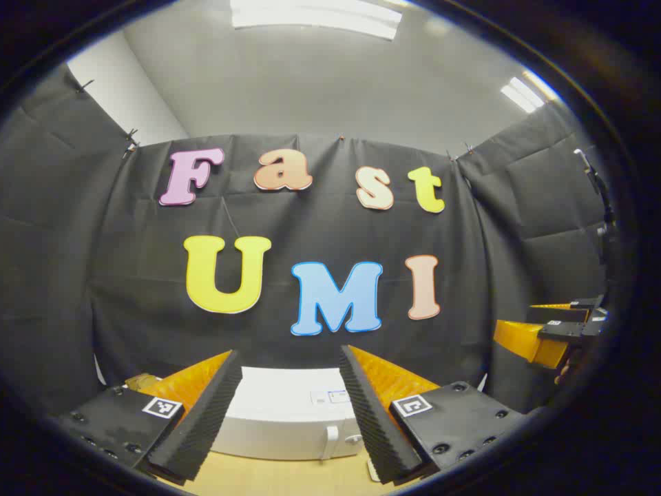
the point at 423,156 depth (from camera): 120.9cm.
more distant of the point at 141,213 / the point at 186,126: The point at 186,126.
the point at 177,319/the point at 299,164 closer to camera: The point at 177,319.
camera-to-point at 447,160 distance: 123.2cm.
